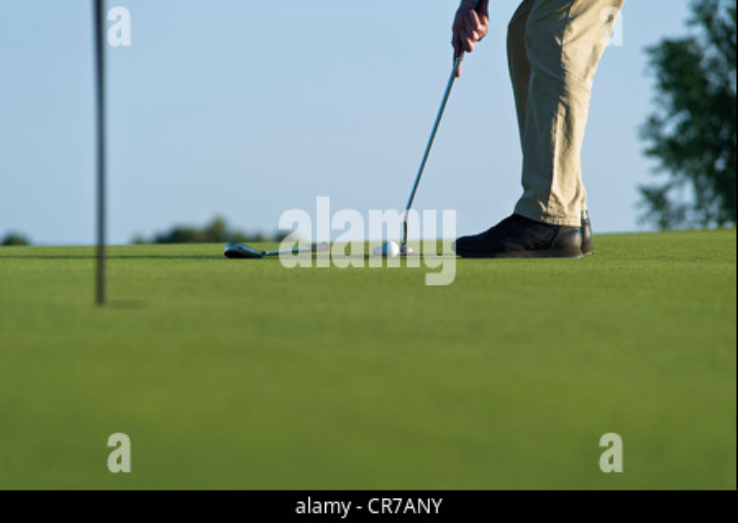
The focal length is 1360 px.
Query: the black golf shoe near <523, 240> broader than 0.2 m
Result: no
Query: distance from the golf club near <259, 254> to the black golf shoe near <523, 240> in metres? Number only.
Result: 0.64
Query: Say the depth of the golf club near <259, 254>. (Unit: metres) Number only.
Result: 3.27
Query: Length of the black golf shoe near <523, 240> in metres? Number only.
Result: 0.29
Query: Depth to the black golf shoe near <523, 240>, please. (Unit: metres) Number only.
Result: 3.16
